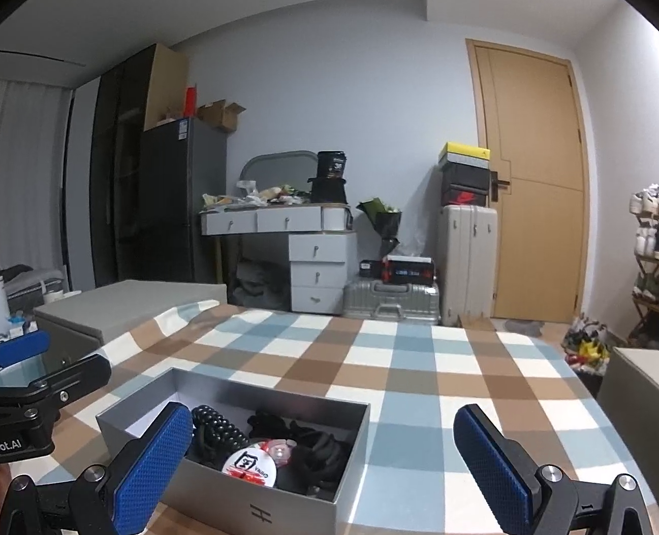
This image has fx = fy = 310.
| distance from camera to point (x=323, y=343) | 48.7 cm |
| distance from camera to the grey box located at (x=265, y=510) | 12.1 cm |
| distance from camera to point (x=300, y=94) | 213.0 cm |
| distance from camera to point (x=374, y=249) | 210.9 cm |
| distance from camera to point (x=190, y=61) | 230.2 cm |
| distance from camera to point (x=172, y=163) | 189.2 cm |
